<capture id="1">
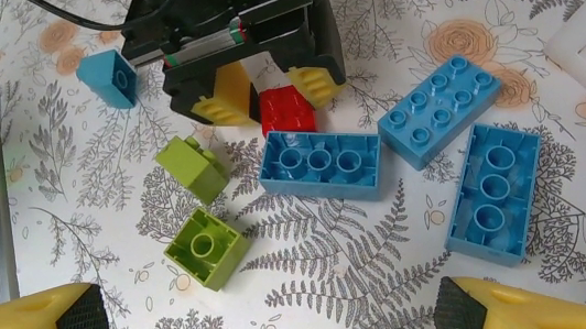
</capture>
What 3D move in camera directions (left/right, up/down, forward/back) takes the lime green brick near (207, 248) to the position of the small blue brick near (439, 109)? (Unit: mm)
Right: 125mm, up: 76mm, back: 8mm.
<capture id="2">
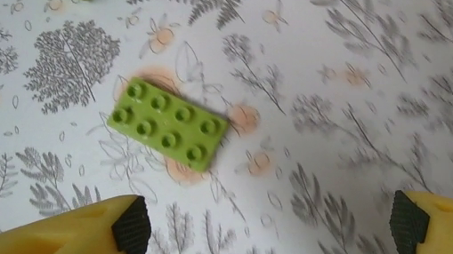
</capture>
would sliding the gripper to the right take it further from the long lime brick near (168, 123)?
Yes.
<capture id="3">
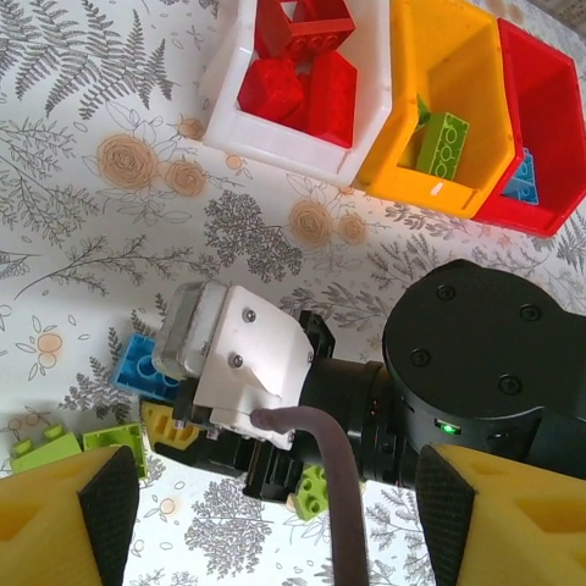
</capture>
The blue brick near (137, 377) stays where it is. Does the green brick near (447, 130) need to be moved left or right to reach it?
Left.
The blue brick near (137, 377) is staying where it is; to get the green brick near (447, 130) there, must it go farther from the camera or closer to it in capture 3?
Closer.
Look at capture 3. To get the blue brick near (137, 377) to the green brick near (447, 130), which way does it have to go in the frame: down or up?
Up.
